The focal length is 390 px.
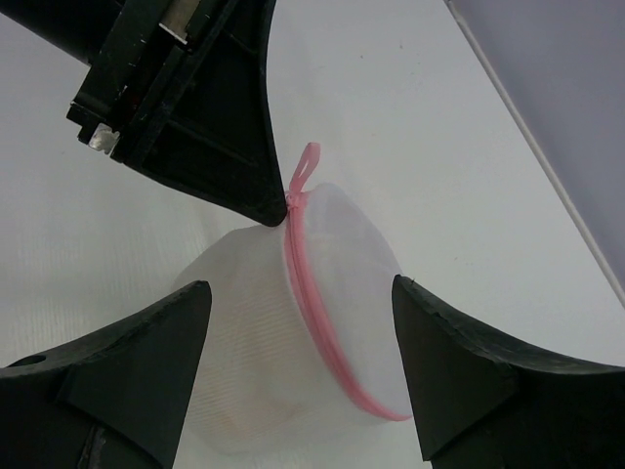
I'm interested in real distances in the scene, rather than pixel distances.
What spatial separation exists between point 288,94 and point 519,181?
330 millimetres

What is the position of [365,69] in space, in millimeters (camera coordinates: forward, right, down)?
(539, 72, -235)

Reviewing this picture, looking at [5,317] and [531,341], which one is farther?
[531,341]

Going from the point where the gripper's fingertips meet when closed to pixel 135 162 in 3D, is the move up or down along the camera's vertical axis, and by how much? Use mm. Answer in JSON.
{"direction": "up", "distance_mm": 48}

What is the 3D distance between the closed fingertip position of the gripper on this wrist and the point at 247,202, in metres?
0.058

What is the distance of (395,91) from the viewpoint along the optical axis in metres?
0.536

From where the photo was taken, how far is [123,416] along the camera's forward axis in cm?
8.2

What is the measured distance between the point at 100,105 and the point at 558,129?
24.27 inches

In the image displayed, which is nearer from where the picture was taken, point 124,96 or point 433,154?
point 124,96

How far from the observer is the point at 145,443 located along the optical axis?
92mm

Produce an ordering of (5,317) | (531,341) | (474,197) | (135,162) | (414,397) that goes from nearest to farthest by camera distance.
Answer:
1. (414,397)
2. (135,162)
3. (5,317)
4. (531,341)
5. (474,197)

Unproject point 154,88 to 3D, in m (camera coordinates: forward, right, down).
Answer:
(0.135, -0.056, -0.052)

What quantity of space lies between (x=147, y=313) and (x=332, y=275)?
0.109 metres

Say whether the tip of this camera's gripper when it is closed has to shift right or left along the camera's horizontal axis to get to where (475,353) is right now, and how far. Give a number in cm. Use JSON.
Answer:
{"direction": "right", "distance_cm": 3.7}

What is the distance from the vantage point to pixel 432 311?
106mm

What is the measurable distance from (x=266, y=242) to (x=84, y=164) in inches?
11.09

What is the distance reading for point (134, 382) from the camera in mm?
86

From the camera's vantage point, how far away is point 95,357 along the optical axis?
7.6cm

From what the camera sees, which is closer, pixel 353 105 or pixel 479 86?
pixel 353 105

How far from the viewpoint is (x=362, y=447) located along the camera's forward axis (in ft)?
1.108

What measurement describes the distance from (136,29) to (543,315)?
0.480m

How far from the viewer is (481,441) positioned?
72 millimetres

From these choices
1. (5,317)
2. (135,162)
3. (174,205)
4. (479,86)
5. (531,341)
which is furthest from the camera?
(479,86)

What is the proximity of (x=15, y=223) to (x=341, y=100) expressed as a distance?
15.02 inches

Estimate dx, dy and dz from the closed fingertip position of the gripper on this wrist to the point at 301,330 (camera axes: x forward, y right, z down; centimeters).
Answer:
(4.2, -0.1, 2.7)

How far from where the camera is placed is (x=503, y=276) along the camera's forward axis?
451 millimetres

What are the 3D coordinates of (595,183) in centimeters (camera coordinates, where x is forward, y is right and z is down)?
(51.9, 38.2, -7.4)
